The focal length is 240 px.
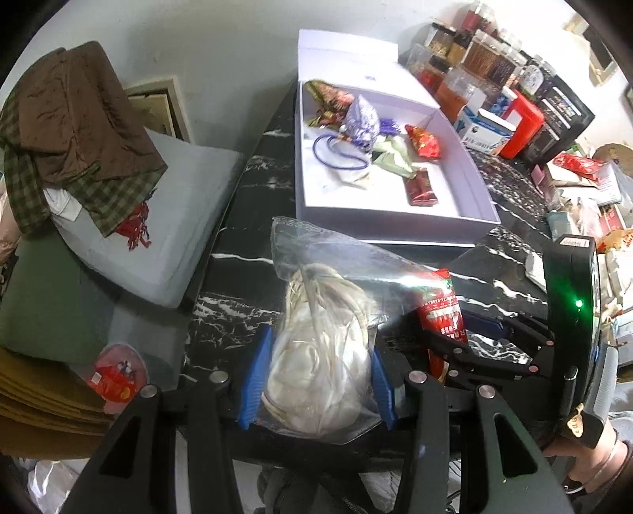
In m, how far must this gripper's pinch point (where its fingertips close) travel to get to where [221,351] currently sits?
0.106

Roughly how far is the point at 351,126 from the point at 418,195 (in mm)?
113

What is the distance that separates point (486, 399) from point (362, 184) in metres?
0.245

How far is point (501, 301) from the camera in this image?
24.4 centimetres

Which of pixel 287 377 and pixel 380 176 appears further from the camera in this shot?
pixel 380 176

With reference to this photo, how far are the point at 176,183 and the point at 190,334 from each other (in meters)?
0.552

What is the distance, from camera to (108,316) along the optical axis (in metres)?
0.757

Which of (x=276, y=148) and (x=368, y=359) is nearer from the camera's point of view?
(x=368, y=359)

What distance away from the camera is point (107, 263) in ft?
1.491

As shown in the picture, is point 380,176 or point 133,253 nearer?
point 380,176

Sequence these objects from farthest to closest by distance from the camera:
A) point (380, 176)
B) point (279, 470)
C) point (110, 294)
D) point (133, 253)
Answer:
1. point (110, 294)
2. point (133, 253)
3. point (380, 176)
4. point (279, 470)

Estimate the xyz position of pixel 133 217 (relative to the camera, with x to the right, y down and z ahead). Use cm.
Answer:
(-48.6, -13.4, 50.5)

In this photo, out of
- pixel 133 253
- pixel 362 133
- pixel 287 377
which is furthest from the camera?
pixel 133 253

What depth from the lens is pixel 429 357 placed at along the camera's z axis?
0.196 m

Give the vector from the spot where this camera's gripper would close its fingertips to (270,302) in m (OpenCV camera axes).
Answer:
(-0.039, -0.004, 0.079)

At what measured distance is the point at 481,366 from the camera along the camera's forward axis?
4.89 inches

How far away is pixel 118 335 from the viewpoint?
775 millimetres

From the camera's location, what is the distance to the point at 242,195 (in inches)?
9.73

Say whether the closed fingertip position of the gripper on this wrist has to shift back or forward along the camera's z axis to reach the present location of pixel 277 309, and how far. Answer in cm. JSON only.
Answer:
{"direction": "forward", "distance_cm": 7.8}

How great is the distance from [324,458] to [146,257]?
55.8cm

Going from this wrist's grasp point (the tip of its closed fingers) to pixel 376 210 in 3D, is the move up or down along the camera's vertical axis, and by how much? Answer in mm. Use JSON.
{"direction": "up", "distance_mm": 81}

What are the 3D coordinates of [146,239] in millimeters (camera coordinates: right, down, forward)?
(-424, -70, 499)

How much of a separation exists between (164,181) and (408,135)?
0.626 meters

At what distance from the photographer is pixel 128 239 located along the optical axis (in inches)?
19.09

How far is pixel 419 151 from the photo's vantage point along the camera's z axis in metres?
0.279

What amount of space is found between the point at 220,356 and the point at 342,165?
8.04 inches

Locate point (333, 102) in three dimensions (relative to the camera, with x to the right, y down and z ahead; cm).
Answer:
(2.2, -20.4, 25.0)
